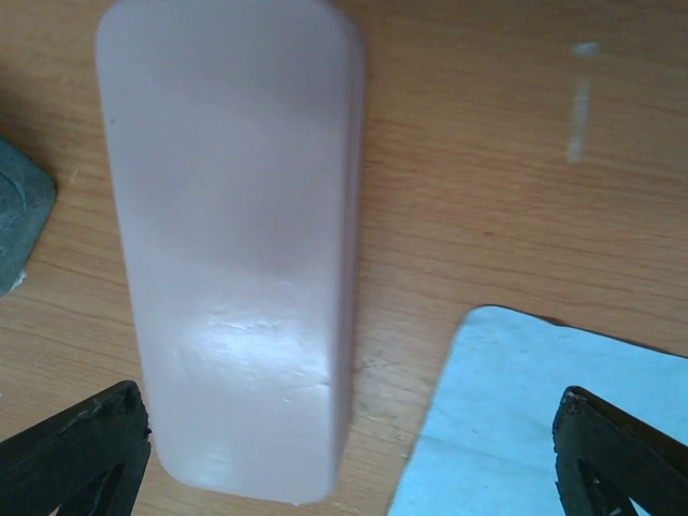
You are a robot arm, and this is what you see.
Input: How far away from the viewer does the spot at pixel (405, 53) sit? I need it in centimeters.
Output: 12.5 cm from the camera.
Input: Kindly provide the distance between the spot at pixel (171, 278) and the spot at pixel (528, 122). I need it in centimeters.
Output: Close to 11.7 cm.
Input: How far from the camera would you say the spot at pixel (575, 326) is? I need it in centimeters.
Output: Its depth is about 14.4 cm.
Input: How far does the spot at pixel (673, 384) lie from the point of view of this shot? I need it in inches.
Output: It's roughly 5.7 in from the lens.
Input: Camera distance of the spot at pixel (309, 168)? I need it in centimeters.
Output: 10.9 cm or so.
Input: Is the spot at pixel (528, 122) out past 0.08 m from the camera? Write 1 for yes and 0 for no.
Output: 1
